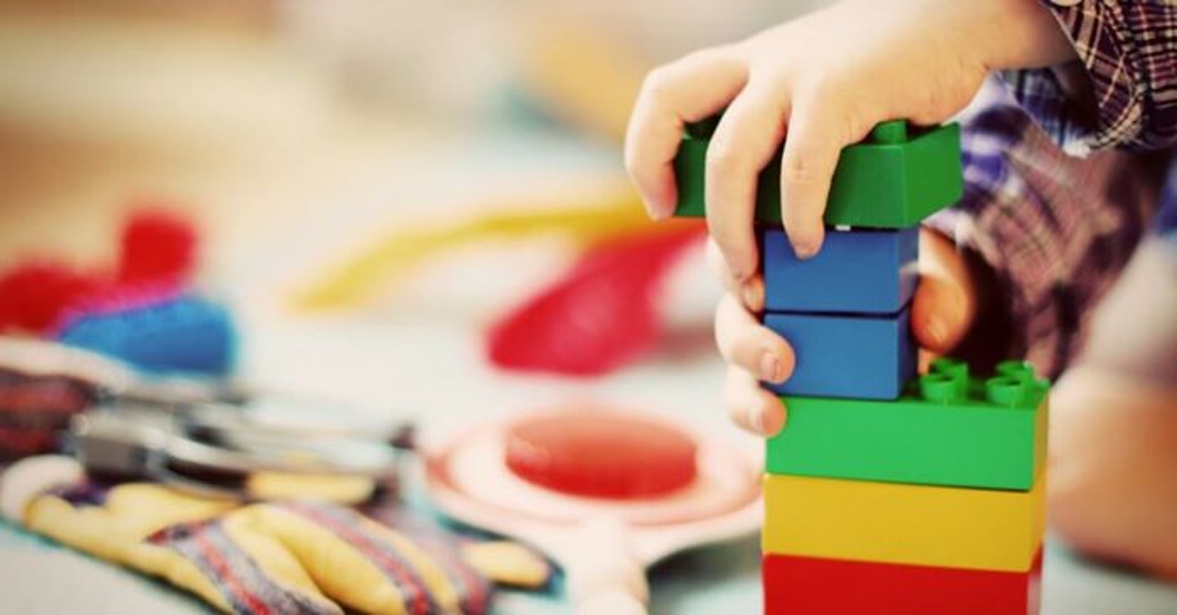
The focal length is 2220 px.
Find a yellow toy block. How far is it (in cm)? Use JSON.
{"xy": [903, 523], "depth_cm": 51.6}
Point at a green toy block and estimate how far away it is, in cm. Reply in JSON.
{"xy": [925, 431], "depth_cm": 51.1}
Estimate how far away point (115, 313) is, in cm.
74.3
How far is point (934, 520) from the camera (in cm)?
51.4
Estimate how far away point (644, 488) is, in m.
0.62
